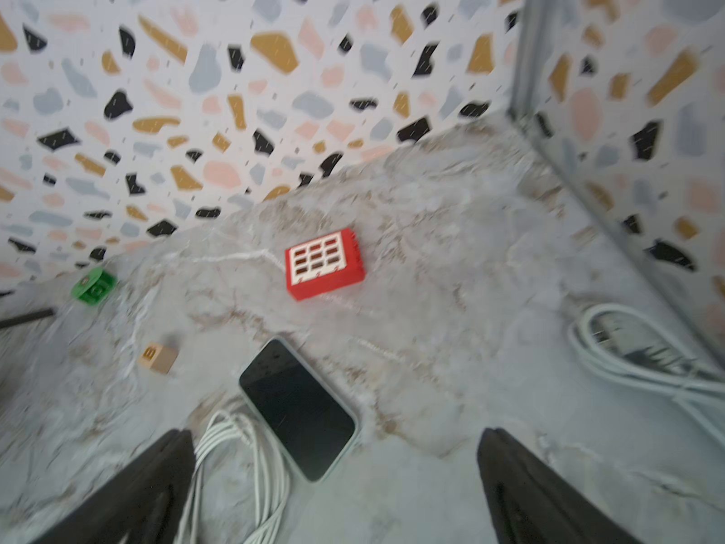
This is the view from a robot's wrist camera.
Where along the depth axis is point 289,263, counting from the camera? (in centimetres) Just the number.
40.2

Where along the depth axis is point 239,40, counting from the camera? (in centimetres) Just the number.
37.8

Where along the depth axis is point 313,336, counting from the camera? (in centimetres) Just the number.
37.8

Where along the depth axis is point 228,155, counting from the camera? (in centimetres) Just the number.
48.2

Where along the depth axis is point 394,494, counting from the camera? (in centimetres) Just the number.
28.0

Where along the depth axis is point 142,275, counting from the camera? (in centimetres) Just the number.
51.2

